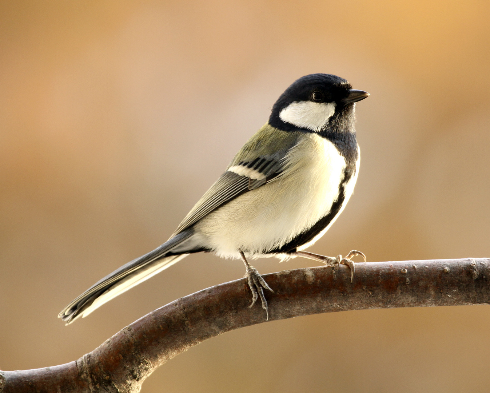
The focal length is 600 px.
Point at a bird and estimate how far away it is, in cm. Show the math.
Position in the image: (264, 193)
Edges: (68, 323), (367, 95)
Span in pixels = sqrt((367 - 68)^2 + (323 - 95)^2) = 376 px
Real span: about 13.4 cm
Depth = focal length * real span / span in pixels = 600 * 13.4 / 376 = 21.4 cm
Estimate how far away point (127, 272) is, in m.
0.203
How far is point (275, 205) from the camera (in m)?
0.204
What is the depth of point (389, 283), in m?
0.178
